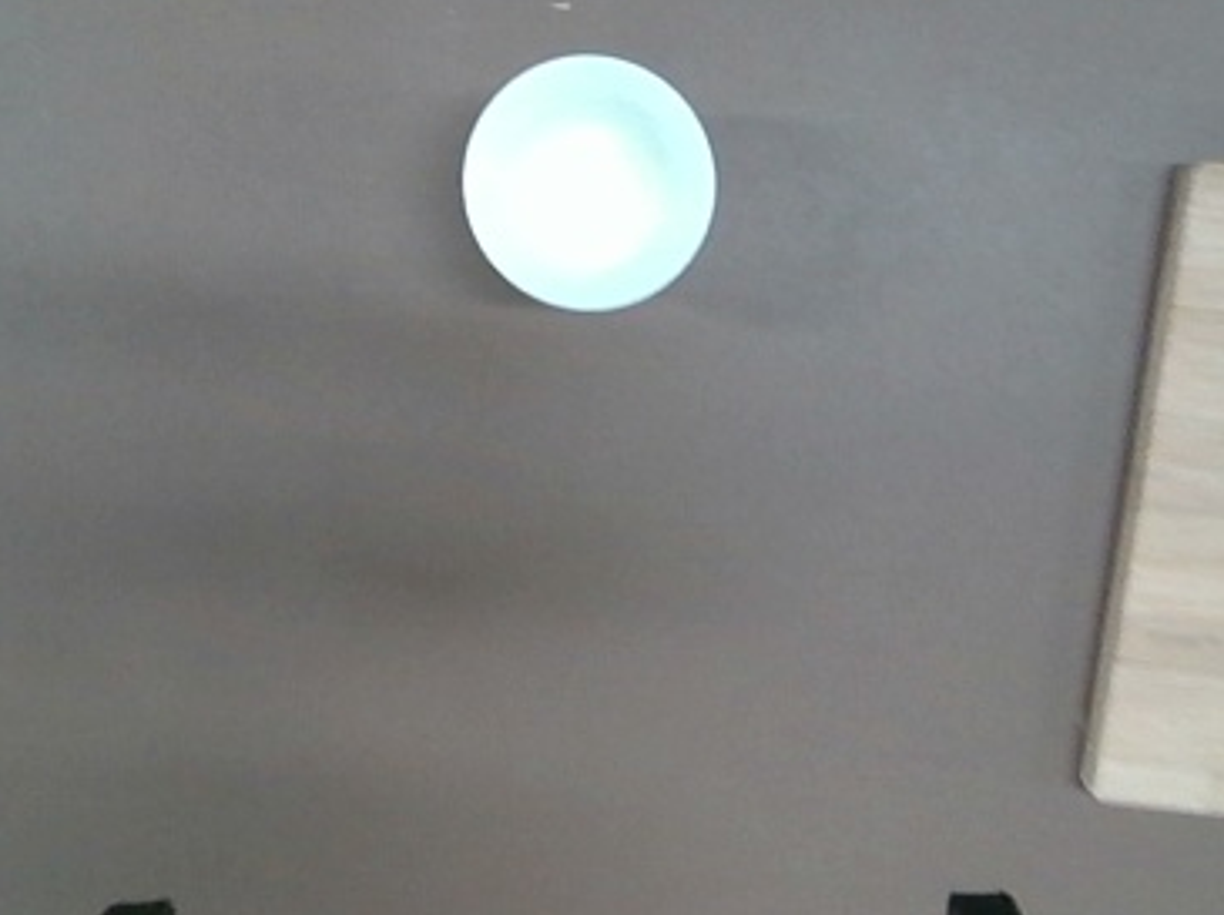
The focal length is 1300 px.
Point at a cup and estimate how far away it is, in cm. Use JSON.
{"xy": [585, 186], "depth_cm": 45.9}
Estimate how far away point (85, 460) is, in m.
0.490
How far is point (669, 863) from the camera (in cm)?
50.4
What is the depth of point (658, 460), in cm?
48.5
